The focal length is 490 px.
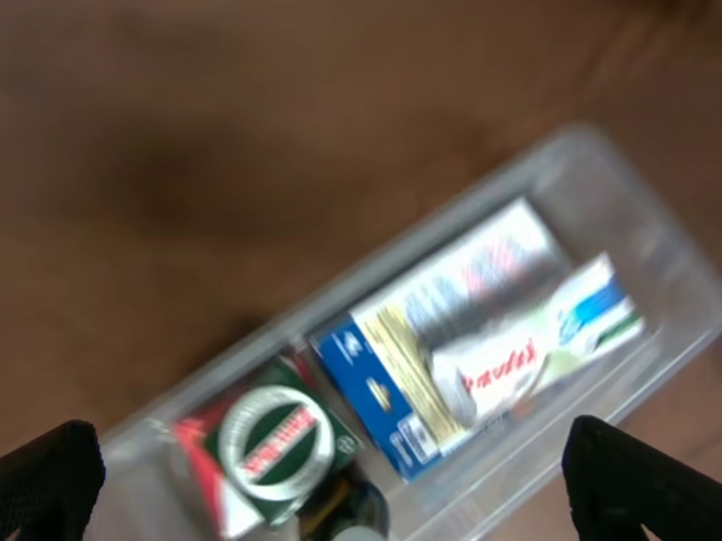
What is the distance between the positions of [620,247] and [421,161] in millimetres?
166

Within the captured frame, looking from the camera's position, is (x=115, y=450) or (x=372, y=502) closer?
(x=372, y=502)

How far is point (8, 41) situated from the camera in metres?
0.352

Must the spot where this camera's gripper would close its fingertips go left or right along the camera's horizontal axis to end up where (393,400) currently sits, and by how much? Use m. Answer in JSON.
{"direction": "right", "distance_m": 0.028}

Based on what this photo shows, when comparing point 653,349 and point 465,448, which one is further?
point 653,349

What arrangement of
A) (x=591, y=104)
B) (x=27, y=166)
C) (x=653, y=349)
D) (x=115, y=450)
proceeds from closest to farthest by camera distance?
(x=115, y=450) < (x=27, y=166) < (x=653, y=349) < (x=591, y=104)

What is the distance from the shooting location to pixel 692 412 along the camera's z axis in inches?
14.54

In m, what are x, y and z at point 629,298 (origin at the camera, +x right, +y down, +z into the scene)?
(0.200, 0.021, 0.382)

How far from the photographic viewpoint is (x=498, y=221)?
337 mm

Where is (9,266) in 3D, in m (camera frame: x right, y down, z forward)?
(-0.243, -0.003, 0.317)

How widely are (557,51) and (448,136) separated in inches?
5.04

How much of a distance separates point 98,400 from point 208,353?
0.077 meters

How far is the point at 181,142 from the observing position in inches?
14.01

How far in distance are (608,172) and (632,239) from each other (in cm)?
5.7

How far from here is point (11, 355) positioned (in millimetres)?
305

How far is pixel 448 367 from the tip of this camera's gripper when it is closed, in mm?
214

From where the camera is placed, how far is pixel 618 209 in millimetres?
397

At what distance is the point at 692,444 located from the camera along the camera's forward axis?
0.364 m

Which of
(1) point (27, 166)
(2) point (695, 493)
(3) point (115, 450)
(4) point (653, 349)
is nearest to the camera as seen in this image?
(2) point (695, 493)

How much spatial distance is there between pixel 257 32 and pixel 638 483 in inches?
15.80

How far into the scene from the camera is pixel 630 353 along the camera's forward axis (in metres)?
0.372

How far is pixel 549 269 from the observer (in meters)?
0.334

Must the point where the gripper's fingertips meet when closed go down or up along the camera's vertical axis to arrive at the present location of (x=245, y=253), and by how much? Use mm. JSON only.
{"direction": "up", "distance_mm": 46}

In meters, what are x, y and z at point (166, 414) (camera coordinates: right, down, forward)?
(-0.129, 0.095, 0.313)

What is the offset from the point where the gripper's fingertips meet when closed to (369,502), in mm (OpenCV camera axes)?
(13, 86, 158)

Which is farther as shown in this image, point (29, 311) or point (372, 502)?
point (29, 311)

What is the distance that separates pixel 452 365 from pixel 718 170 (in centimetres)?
29.9
